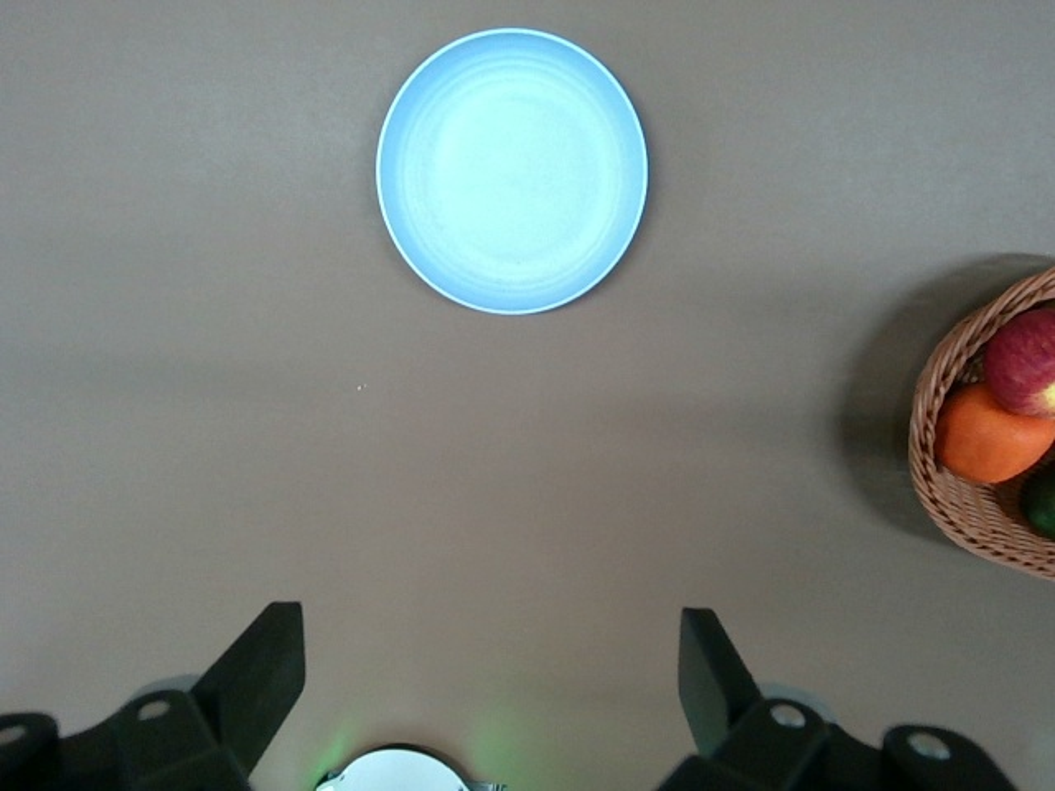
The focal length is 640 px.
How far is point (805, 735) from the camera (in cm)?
10.0
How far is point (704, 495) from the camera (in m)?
0.561
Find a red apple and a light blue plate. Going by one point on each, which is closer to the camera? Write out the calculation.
Red apple: pixel (1019, 353), depth ≈ 41.4 cm
Light blue plate: pixel (515, 157), depth ≈ 47.9 cm
Comparison: 41.4 < 47.9
Closer to the camera: red apple
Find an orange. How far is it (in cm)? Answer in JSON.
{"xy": [986, 444], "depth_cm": 45.4}
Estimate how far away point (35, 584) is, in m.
0.624
